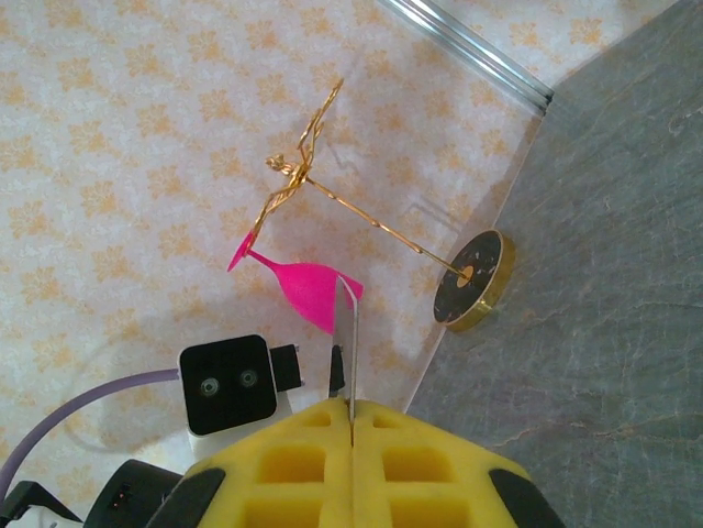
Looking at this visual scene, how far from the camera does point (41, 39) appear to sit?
614 mm

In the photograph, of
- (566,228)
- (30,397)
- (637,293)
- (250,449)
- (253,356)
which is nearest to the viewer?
(250,449)

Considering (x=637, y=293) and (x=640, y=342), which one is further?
(x=637, y=293)

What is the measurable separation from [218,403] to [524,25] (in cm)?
73.4

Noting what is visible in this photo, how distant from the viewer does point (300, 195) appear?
0.685m

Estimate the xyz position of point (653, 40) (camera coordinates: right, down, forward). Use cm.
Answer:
(36.7, -27.1, 52.5)

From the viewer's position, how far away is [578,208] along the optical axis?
480 millimetres

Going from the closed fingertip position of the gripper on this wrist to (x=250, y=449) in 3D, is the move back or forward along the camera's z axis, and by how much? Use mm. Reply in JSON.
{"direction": "back", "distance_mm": 24}

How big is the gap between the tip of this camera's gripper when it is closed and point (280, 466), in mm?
26

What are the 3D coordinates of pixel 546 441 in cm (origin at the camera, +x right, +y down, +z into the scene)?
(15.6, 14.8, 35.0)

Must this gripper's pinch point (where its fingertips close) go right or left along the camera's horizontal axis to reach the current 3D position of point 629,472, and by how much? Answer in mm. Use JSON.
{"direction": "right", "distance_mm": 177}

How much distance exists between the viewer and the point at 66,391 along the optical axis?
589 millimetres

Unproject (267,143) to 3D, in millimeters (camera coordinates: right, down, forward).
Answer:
(-140, -185, 678)

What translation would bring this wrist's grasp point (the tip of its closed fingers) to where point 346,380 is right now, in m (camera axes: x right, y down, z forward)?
(-0.003, -0.007, 0.009)

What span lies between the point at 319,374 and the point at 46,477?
38.5 cm

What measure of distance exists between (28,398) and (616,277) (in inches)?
28.57

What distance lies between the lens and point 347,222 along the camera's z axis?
0.700m

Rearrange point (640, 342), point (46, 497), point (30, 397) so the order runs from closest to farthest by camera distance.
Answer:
1. point (640, 342)
2. point (46, 497)
3. point (30, 397)

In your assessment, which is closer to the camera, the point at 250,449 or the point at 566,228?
the point at 250,449

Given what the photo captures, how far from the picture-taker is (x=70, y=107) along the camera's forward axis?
0.616 meters

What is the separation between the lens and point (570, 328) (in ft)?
1.288

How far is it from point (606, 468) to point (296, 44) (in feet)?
2.286

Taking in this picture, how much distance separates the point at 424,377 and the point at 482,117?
473 millimetres

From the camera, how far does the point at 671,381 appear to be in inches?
11.11

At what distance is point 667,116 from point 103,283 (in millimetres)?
719

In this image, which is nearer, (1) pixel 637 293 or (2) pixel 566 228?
(1) pixel 637 293

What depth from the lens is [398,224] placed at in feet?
2.364
